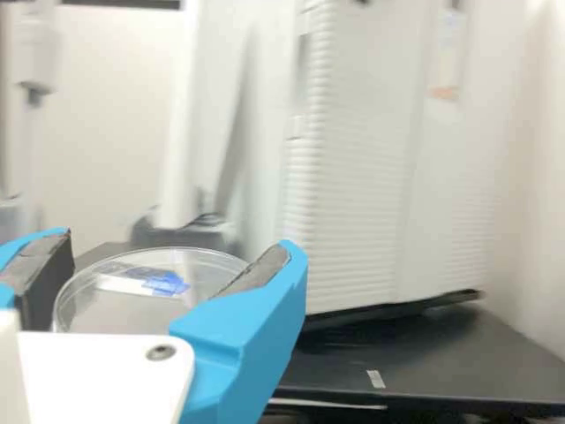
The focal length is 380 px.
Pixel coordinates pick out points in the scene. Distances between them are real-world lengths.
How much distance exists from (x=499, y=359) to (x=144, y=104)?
72.6cm

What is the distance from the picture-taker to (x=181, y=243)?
0.36 meters

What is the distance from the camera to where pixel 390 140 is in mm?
379

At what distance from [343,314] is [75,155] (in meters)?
0.65

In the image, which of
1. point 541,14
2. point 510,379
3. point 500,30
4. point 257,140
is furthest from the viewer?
point 541,14

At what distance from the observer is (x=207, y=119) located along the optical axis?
0.51 m

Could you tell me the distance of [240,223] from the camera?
1.429 ft

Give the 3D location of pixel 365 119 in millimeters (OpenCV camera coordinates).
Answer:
(74, -86, 360)

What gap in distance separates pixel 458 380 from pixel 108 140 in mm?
730

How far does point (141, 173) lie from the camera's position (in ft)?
2.60

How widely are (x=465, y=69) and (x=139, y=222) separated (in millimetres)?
375

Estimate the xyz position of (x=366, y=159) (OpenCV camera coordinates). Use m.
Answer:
(0.077, -0.050, 0.367)

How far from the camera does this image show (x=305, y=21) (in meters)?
0.35

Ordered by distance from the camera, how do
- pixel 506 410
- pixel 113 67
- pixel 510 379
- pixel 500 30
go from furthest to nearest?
pixel 113 67 > pixel 500 30 > pixel 510 379 > pixel 506 410

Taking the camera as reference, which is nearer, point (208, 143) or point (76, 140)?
point (208, 143)

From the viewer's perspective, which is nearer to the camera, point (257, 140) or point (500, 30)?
point (257, 140)

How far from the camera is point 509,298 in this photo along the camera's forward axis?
1.705ft

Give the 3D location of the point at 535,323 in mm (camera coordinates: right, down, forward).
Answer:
(304, 137, 476)

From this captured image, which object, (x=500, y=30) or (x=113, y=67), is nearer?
(x=500, y=30)

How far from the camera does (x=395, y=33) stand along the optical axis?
1.197 feet

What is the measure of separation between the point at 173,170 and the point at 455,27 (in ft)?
1.06

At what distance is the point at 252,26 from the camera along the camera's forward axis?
0.43 metres

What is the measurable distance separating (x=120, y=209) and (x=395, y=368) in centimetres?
64.6
